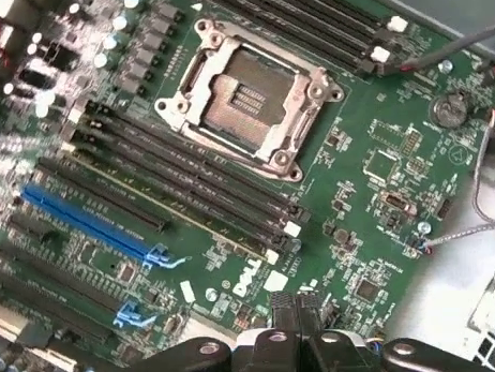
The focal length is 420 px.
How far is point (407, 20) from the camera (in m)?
0.261
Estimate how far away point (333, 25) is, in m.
0.260
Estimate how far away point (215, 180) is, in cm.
26.5
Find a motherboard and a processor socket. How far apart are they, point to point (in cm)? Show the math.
Motherboard: at (210, 148), depth ~ 26.6 cm
Processor socket: at (248, 101), depth ~ 26.4 cm
Difference across the image ~ 3.8 cm
Depth difference = 26.6 - 26.4 = 0.2 cm
Straight-line distance = sqrt(difference across the image**2 + depth difference**2) = sqrt(3.8**2 + 0.2**2) = 3.8 cm
